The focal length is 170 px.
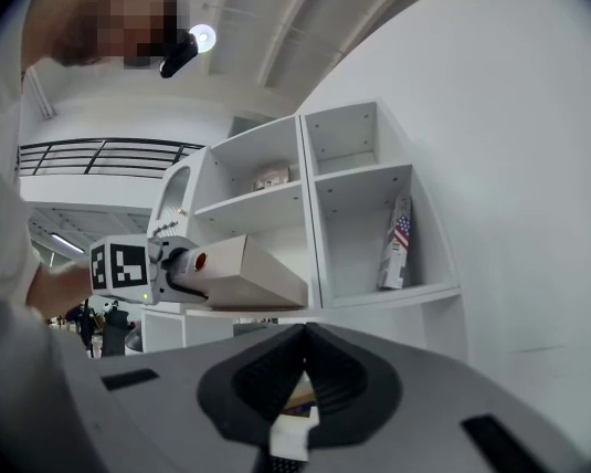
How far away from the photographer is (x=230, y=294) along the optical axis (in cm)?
27.9

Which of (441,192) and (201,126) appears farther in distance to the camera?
(201,126)

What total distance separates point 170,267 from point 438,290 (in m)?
0.504

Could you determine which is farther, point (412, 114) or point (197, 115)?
point (197, 115)

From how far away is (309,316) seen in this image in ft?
1.037

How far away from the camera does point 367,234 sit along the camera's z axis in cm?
55.3

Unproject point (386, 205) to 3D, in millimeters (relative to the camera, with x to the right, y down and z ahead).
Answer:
(311, -109, 522)

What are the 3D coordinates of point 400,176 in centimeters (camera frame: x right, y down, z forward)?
(27.8, -16.2, 38.2)

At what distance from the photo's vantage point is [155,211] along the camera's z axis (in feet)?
2.008

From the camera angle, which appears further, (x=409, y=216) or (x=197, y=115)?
(x=197, y=115)

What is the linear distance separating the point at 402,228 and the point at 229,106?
4221 millimetres

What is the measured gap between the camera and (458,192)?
0.926 ft

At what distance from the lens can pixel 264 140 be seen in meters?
0.625

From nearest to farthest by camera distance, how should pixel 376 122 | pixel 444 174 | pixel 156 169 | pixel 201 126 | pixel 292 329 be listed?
pixel 292 329, pixel 444 174, pixel 376 122, pixel 156 169, pixel 201 126

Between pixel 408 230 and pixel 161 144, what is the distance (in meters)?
3.469

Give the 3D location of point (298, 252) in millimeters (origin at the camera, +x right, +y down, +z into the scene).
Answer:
(12, 59, 609)

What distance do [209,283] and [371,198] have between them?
0.488 metres

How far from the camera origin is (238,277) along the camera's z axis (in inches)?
8.42

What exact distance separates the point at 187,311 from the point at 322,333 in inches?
19.39

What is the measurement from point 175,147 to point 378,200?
3210 millimetres

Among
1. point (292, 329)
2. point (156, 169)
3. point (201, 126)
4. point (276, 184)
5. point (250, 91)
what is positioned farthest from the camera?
point (250, 91)

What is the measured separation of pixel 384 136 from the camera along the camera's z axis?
467 millimetres

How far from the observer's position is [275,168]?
2.346 feet
